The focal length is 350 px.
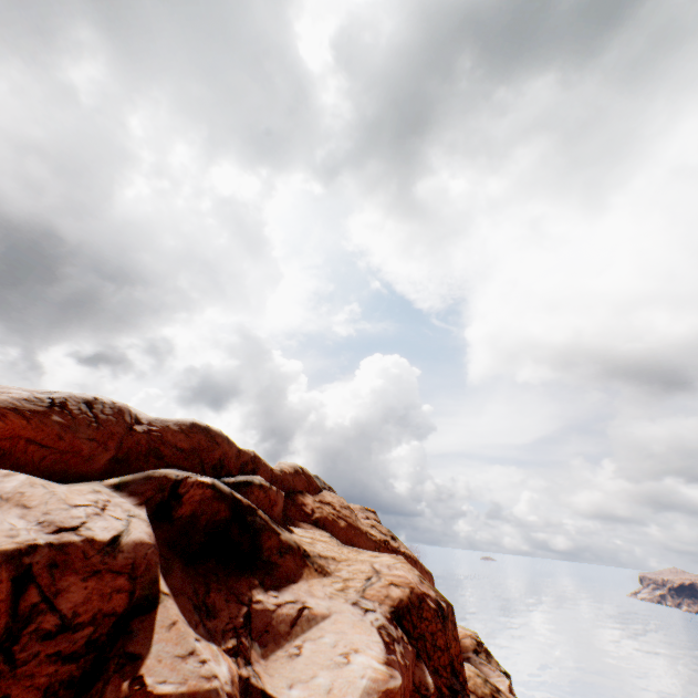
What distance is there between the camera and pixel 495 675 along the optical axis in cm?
3441

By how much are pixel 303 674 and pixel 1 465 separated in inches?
701

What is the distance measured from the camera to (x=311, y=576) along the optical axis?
1957 centimetres

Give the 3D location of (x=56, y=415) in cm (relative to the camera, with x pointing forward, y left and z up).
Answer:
(1997, 1645, -380)

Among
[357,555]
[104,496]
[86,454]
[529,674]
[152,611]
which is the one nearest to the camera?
[152,611]

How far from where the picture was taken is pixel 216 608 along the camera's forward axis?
14.6 m

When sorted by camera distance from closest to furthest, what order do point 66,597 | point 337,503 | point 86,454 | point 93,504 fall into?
point 66,597
point 93,504
point 86,454
point 337,503

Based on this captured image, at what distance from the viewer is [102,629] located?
458 inches

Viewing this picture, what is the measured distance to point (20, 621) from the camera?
34.4 ft

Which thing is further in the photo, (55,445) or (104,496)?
(55,445)

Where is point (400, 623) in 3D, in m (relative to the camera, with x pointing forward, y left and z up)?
(17.65, -2.61, -13.79)

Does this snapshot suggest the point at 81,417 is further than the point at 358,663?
Yes

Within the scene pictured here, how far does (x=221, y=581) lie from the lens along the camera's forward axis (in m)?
16.2

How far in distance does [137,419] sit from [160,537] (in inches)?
407

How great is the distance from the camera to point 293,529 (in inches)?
1004

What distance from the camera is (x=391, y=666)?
13.7 metres

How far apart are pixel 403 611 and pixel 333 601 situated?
12.3 ft

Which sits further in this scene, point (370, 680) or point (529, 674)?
point (529, 674)

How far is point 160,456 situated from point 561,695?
89.2 m

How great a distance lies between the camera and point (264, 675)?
13.0 metres

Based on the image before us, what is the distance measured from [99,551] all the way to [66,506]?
2.84 meters

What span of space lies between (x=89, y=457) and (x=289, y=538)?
1268 cm

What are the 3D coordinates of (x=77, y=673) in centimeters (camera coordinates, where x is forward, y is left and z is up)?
(1082, 830, -997)
